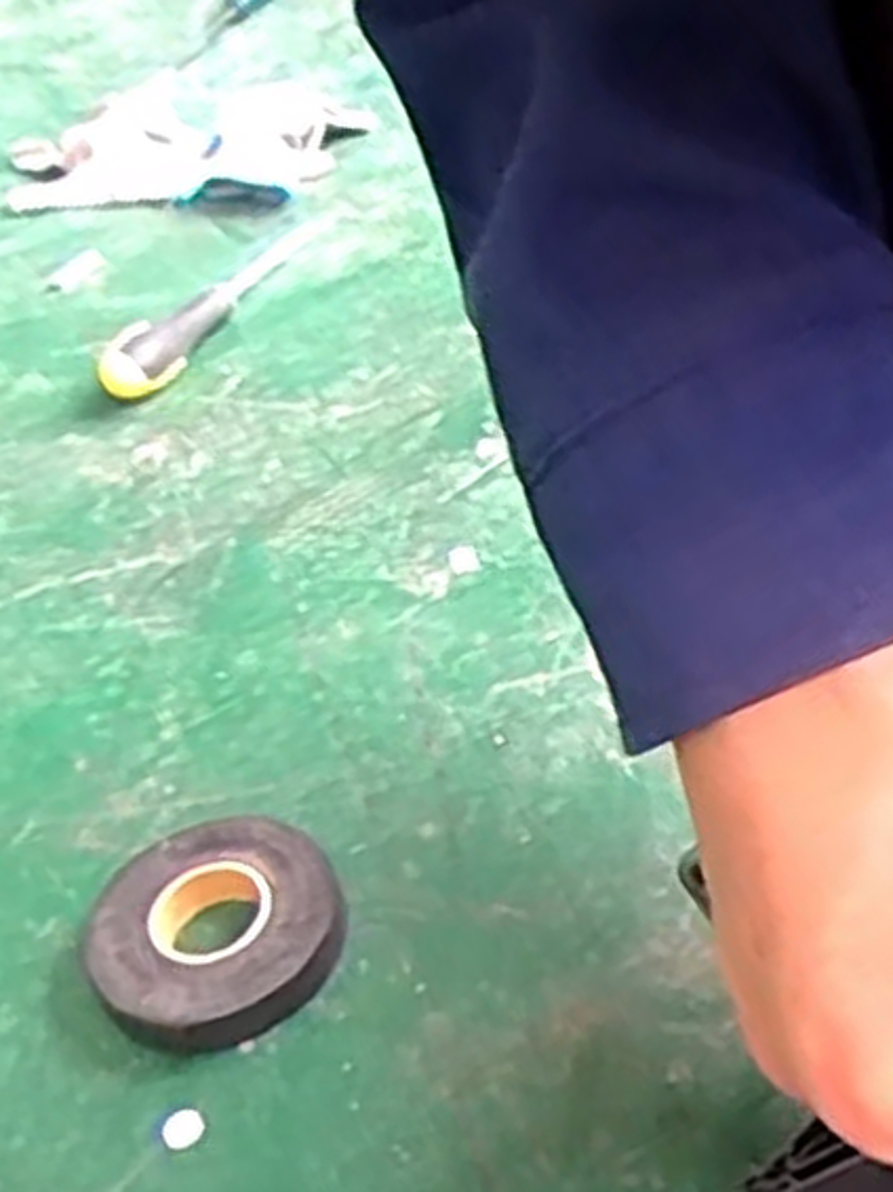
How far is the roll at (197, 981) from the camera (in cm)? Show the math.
Edge pixels: (83, 932), (347, 931)
Real size parallel to the image plane ≈ 9.4 cm
Size in pixels = sqrt((347 - 83)^2 + (932 - 931)^2) = 264 px
Focal length ≈ 1440 px
Distance from the camera = focal length * real size / size in pixels = 1440 * 9.4 / 264 = 51.3 cm
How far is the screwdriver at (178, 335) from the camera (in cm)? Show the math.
Edge pixels: (96, 378), (331, 222)
Real size parallel to the image plane ≈ 16.3 cm
Size in pixels = sqrt((331 - 96)^2 + (378 - 222)^2) = 282 px
Distance from the camera = focal length * real size / size in pixels = 1440 * 16.3 / 282 = 83.2 cm
